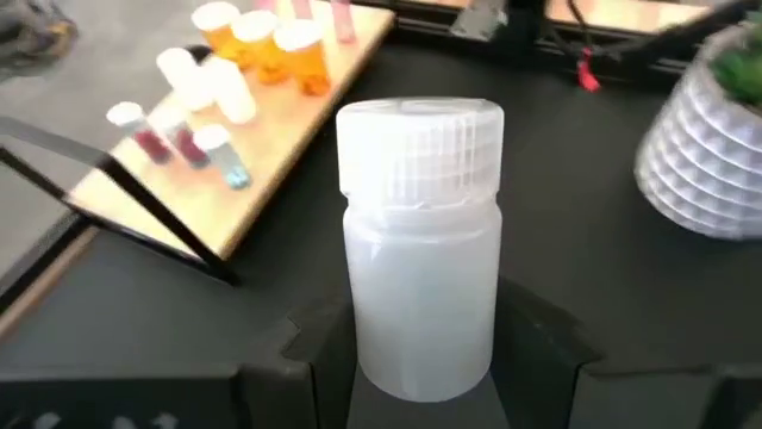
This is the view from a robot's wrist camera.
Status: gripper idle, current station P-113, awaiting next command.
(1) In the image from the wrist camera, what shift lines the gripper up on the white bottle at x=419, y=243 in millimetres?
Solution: left 3 and up 25
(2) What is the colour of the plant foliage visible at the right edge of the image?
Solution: Green
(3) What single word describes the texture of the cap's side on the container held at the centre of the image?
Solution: Ridged
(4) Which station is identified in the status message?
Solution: P-113
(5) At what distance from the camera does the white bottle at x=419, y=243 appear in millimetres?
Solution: 74
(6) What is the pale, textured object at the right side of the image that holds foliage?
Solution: A plant pot
